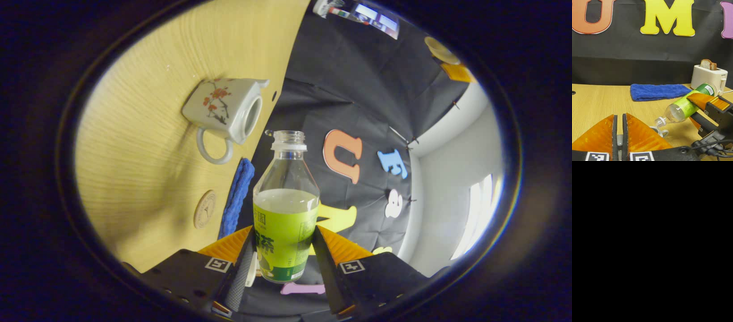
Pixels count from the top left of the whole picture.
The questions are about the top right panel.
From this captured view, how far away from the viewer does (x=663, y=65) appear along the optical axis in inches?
30.76

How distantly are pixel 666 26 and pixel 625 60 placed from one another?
32.5cm

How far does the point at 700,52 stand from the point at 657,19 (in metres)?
0.349

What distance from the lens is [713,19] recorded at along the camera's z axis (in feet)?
2.431

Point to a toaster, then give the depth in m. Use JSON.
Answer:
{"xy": [708, 76], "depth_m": 0.651}

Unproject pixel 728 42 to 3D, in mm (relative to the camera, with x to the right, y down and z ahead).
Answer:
(540, -256, 799)

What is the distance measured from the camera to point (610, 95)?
24.76 inches

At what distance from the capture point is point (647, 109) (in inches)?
21.31

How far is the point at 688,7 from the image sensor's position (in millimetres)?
708

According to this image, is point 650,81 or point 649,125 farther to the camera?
point 650,81

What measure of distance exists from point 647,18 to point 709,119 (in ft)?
2.172

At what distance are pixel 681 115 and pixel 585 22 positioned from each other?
73.3cm

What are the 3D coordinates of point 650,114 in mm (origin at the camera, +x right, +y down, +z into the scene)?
(-1, 147, 508)

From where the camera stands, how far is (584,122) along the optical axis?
1.276ft

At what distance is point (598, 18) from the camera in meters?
0.656

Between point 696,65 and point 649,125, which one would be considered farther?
point 696,65

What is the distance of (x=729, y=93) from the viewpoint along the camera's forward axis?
734 millimetres
